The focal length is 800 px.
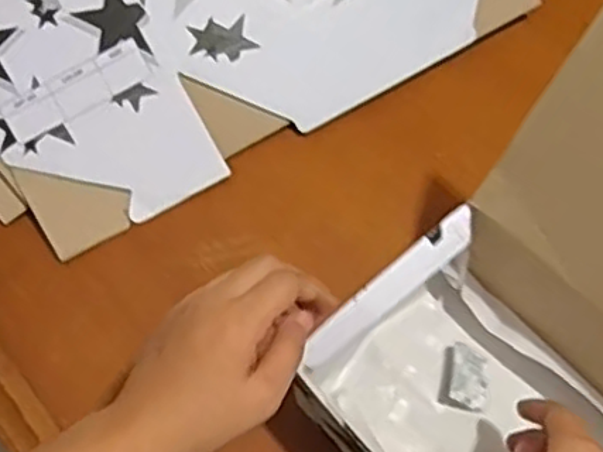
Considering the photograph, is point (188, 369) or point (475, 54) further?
point (475, 54)

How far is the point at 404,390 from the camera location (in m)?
0.53

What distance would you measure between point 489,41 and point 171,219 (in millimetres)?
282

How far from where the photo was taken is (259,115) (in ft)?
2.00

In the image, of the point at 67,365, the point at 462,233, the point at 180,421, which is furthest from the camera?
the point at 67,365

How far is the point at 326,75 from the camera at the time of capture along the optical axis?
0.61m

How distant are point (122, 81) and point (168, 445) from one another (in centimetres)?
30.8

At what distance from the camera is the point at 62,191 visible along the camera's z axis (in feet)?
1.92

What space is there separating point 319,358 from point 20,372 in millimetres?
228

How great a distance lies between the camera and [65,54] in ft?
1.89

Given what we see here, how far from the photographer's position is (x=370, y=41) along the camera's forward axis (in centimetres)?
61.2

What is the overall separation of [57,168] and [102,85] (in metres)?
0.07

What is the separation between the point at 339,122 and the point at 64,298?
0.796 ft

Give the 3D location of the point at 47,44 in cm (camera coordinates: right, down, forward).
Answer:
(-18.4, -13.1, 57.6)

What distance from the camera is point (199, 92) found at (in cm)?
59.6

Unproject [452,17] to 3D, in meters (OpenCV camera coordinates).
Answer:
(0.117, -0.161, 0.621)

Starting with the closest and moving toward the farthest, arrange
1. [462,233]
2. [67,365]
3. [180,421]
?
[180,421]
[462,233]
[67,365]

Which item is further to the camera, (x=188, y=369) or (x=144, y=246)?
(x=144, y=246)

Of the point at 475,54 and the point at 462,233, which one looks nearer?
the point at 462,233

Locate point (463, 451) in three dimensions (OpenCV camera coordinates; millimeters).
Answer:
(102, 142, 511)

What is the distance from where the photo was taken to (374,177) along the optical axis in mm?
605

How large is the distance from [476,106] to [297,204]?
0.15 meters

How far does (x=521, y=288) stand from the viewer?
0.50 metres
